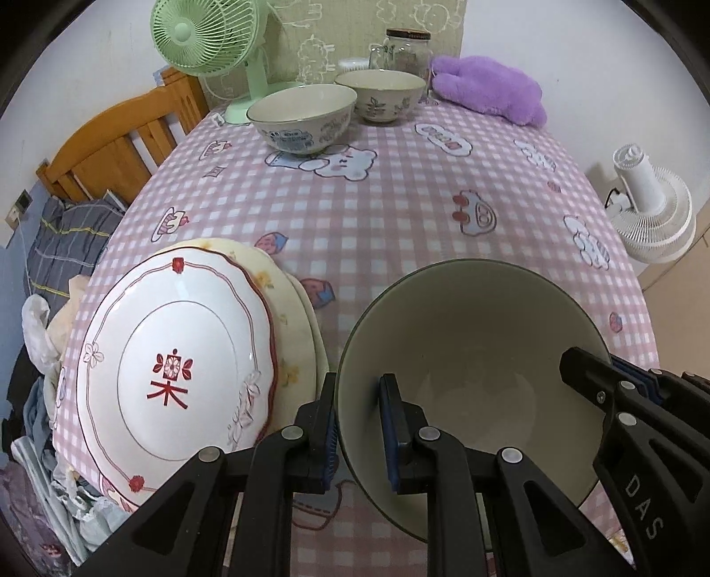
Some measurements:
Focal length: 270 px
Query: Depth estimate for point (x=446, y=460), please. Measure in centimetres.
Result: I'd estimate 6.5 cm.
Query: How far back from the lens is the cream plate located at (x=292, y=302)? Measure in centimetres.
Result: It's 15.4 cm away.
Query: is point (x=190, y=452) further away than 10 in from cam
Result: no
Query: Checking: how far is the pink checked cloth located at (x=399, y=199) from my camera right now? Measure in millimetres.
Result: Around 245 mm.
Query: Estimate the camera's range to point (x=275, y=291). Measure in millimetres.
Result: Its depth is about 156 mm.
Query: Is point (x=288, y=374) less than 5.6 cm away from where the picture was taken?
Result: no
